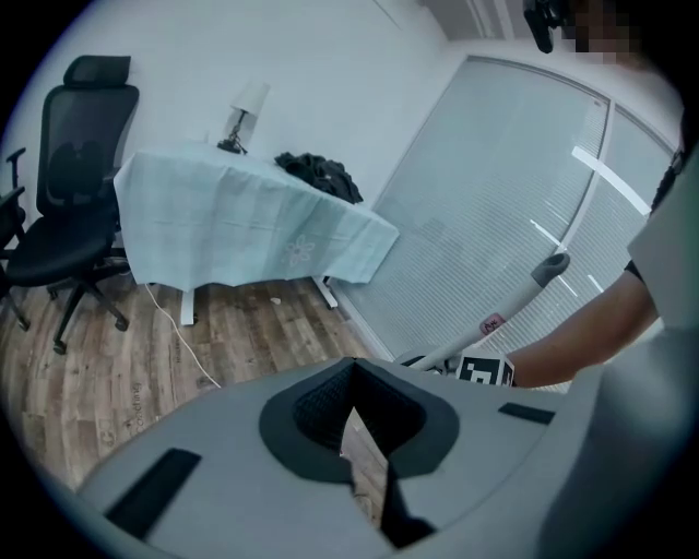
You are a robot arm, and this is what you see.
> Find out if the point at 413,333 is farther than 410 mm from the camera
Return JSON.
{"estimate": true}
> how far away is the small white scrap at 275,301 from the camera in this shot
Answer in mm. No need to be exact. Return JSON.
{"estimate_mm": 1061}
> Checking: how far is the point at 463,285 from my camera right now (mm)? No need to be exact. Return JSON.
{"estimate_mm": 795}
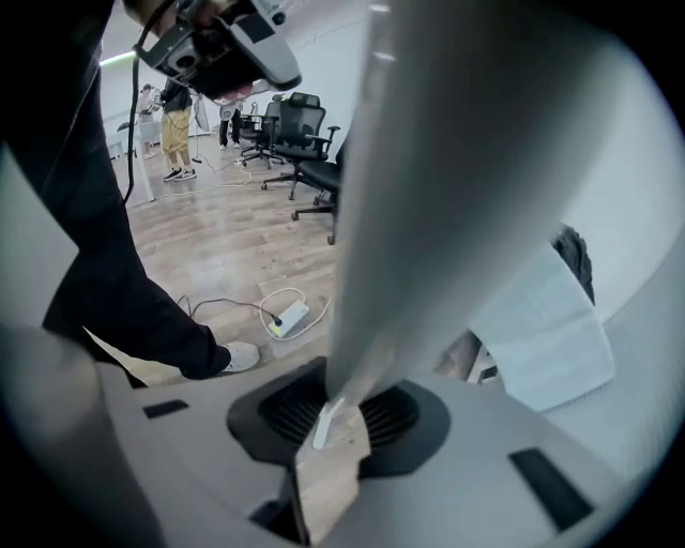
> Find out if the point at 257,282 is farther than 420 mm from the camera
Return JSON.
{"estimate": true}
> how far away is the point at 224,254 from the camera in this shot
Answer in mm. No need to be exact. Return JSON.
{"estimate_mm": 850}
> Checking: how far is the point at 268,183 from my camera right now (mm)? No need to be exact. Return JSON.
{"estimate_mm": 1603}
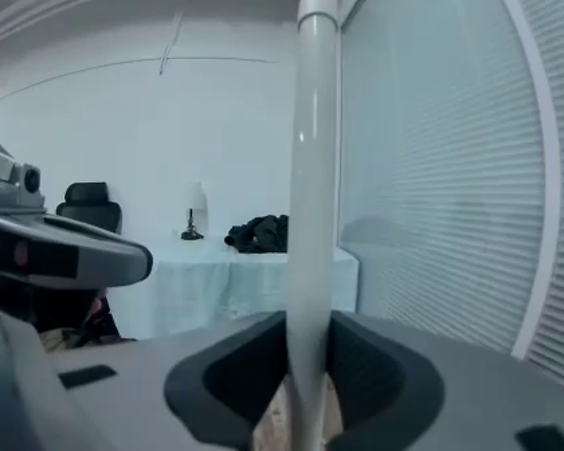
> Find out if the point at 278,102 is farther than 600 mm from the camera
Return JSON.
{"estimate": true}
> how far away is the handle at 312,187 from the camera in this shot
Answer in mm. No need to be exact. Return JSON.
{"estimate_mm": 91}
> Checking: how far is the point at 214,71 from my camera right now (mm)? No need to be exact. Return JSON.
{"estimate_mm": 1285}
